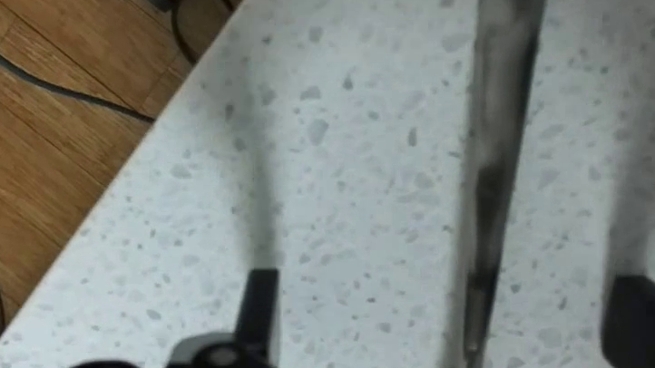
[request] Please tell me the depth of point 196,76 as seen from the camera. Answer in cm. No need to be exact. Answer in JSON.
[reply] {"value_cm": 16}
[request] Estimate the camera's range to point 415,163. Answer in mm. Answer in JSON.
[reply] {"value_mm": 160}
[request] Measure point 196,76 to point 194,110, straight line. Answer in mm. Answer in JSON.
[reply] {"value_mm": 8}
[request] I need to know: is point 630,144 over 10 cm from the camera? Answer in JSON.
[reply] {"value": true}
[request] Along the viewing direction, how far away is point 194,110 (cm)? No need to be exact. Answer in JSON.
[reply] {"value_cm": 16}
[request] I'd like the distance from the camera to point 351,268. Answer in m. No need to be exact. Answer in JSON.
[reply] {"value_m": 0.16}
